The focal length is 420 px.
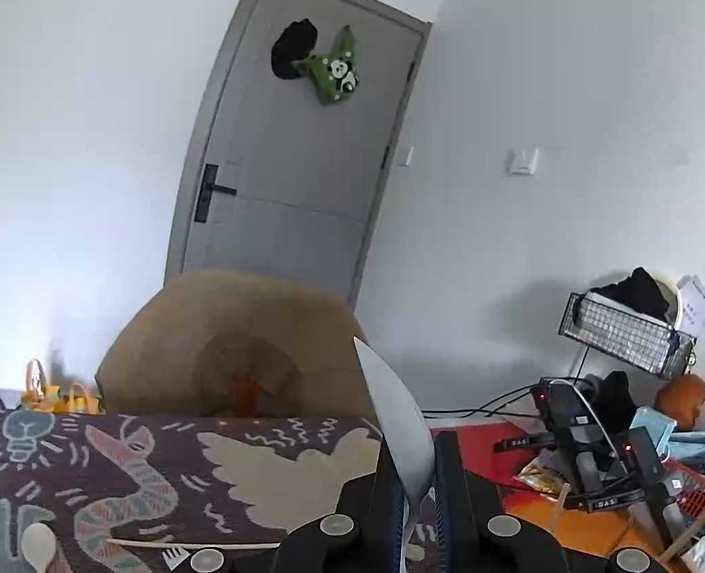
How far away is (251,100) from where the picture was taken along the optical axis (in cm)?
153.2

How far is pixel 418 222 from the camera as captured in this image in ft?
5.195

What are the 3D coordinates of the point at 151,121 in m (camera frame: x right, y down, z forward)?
(-0.782, -0.637, 1.395)

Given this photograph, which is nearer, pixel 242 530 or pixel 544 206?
pixel 242 530

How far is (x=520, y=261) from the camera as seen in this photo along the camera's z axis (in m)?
1.094

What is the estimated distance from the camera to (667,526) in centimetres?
37.2

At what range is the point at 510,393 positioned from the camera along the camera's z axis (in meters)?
1.050

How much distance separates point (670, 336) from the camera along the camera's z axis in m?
0.563

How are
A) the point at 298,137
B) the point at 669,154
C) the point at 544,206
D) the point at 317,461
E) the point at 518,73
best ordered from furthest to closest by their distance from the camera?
1. the point at 298,137
2. the point at 518,73
3. the point at 544,206
4. the point at 669,154
5. the point at 317,461

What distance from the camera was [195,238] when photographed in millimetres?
1595

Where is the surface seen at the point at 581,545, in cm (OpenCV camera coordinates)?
(28.3, 32.6, 40.0)

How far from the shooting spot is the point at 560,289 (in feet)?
3.140

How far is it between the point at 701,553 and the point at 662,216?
27.14 inches

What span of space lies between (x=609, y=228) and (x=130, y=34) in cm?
174.1

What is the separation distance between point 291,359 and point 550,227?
736mm

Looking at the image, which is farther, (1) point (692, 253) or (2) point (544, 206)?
(2) point (544, 206)

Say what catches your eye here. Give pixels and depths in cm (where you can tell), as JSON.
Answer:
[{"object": "white plastic spoon", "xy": [404, 430], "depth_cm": 10.3}, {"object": "wooden spoon", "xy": [42, 563]}]

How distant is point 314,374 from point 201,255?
1071mm
